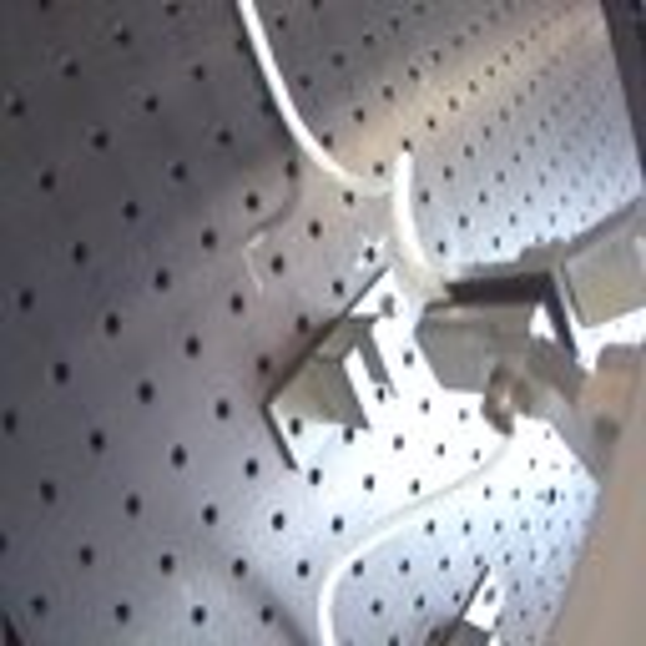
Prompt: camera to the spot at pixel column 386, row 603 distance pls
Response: Around 28.0 centimetres.

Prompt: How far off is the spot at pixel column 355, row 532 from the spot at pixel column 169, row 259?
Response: I get 13.9 centimetres.

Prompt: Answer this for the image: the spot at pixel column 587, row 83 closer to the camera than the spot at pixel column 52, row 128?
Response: no

